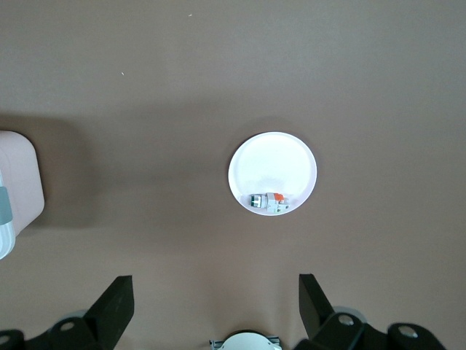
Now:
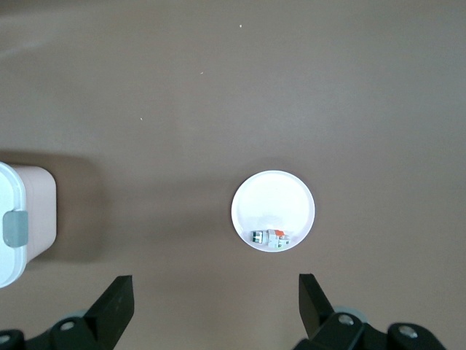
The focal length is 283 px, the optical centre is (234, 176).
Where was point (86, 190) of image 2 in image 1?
[69, 155]
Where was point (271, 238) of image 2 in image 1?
[270, 202]
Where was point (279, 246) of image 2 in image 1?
[279, 210]
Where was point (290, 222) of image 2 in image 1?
[290, 184]
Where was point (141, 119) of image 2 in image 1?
[122, 73]
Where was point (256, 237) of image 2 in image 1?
[255, 201]
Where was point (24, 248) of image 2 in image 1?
[10, 224]
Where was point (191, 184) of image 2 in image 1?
[184, 147]
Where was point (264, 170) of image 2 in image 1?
[264, 132]
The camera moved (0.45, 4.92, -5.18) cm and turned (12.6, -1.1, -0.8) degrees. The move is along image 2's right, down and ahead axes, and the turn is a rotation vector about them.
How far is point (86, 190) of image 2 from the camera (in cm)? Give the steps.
In image 1: (69, 155)
Lens distortion: small
Corrected for the turn = (69, 155) rotated by (-12.6, 1.1, 0.8) degrees = (75, 215)
Disparity in y = 215 − 190 = 25 px
Pixels from centre = 215 − 176 = 39 px
Depth = (focal length × move down − pixels from centre × move ahead) / disparity = (283 × 4.92 − 39 × (-5.18)) / 25 = (1392.36 − (-202.02)) / 25 = 1594.38 / 25 = 63.8 cm
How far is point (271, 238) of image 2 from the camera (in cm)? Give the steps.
In image 1: (270, 202)
Lens distortion: small
Corrected for the turn = (270, 202) rotated by (-12.6, 1.1, 0.8) degrees = (277, 268)
Disparity in y = 268 − 238 = 30 px
Pixels from centre = 268 − 176 = 92 px
Depth = (focal length × move down − pixels from centre × move ahead) / disparity = (283 × 4.92 − 92 × (-5.18)) / 30 = (1392.36 − (-476.56)) / 30 = 1868.92 / 30 = 62.3 cm
